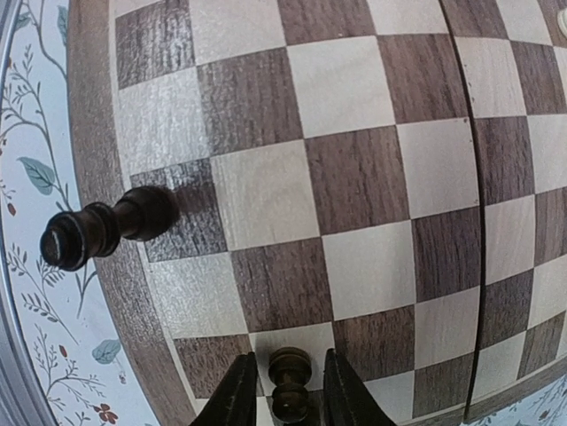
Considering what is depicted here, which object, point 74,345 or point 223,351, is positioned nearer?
point 223,351

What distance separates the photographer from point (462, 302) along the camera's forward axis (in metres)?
0.096

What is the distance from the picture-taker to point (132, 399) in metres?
0.135

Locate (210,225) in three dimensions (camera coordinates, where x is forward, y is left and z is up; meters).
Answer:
(0.095, 0.024, -0.005)

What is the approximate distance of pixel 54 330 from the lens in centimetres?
13.1

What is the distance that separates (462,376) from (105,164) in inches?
6.47

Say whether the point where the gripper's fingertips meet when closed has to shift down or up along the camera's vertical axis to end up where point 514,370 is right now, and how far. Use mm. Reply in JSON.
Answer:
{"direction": "down", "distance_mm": 23}

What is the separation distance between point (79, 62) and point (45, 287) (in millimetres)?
120

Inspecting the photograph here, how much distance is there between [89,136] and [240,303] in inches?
3.18

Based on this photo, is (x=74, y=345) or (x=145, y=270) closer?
(x=145, y=270)

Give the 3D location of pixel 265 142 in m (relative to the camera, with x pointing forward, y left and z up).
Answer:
(0.090, 0.006, 0.021)

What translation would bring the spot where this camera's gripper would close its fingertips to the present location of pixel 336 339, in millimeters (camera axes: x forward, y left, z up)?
(6, -17, 7)

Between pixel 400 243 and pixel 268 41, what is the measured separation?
0.078m

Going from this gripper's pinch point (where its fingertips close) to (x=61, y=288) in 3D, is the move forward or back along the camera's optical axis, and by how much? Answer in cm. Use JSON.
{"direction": "forward", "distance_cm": 3.3}

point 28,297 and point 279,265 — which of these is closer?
point 279,265

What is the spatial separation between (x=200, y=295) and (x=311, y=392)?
0.058 m

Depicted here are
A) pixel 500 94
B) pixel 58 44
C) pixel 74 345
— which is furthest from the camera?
pixel 74 345

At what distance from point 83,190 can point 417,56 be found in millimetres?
126

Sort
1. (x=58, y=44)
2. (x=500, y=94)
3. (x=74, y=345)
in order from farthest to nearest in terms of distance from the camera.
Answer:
(x=74, y=345) > (x=58, y=44) > (x=500, y=94)

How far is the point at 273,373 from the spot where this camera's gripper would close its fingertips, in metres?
0.007

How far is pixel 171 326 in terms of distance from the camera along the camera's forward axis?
0.100m

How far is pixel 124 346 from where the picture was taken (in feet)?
0.338

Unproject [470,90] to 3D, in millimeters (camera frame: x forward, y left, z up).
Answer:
(86, -65, 42)

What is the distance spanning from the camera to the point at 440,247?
9.3 cm

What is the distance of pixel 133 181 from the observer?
0.093 m

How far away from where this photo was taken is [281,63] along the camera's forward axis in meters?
0.087

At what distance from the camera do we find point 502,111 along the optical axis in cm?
8.6
